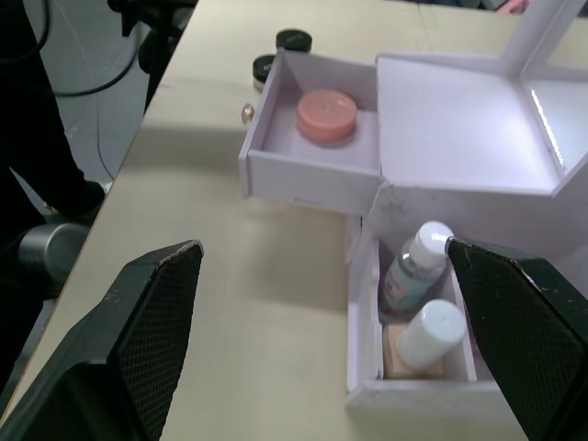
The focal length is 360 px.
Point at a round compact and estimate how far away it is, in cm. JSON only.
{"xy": [327, 112], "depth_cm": 30.5}
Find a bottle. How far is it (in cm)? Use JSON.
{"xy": [417, 266], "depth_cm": 22.1}
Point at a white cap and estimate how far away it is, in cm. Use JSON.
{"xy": [437, 328], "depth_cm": 17.6}
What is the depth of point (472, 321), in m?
0.09
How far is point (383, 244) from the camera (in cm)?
27.0
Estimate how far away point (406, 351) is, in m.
0.20
